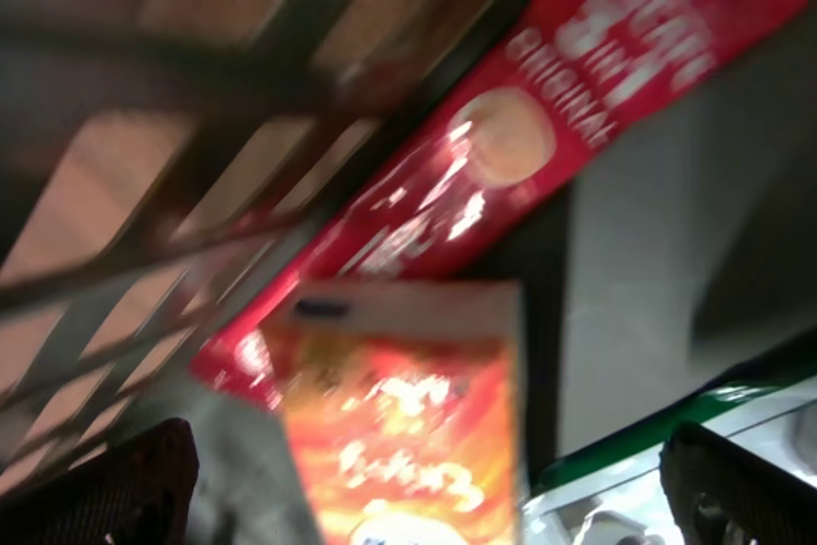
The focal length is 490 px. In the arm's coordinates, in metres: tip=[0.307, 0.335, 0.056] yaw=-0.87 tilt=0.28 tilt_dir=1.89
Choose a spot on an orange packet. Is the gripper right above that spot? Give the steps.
Orange packet: pixel (407, 424)
Where the gripper would land: (423, 440)
Offset right in the image ≈ -0.003 m
Offset up in the image ≈ 0.004 m
Image right, in the arm's axes = (cos(yaw), sin(yaw)) = (cos(-0.87), sin(-0.87)) = (0.645, -0.764)
Image up, in the arm's axes = (-sin(yaw), cos(yaw)) = (0.764, 0.645)
Move = offset right · image right + offset up · image up = -0.003 · (0.645, -0.764) + 0.004 · (0.764, 0.645) = (0.001, 0.005) m
Goal = tip + move = (0.307, 0.335) + (0.001, 0.005) = (0.308, 0.340) m
Length of the move = √(0.001² + 0.005²) = 0.005 m
Lined up (within 0.02 m)? 0.005 < 0.02, so yes
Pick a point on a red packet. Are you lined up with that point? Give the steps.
Red packet: pixel (543, 123)
Where the gripper would land: (423, 440)
Offset right in the image ≈ 0.017 m
Offset up in the image ≈ 0.060 m
Image right, in the arm's axes = (cos(yaw), sin(yaw)) = (cos(-0.87), sin(-0.87)) = (0.645, -0.764)
Image up, in the arm's axes = (-sin(yaw), cos(yaw)) = (0.764, 0.645)
Move = offset right · image right + offset up · image up = 0.017 · (0.645, -0.764) + 0.060 · (0.764, 0.645) = (0.057, 0.026) m
Goal = tip + move = (0.307, 0.335) + (0.057, 0.026) = (0.364, 0.361) m
Length of the move = √(0.057² + 0.026²) = 0.063 m
Lined up (within 0.02 m)? 0.063 ≥ 0.02, so no
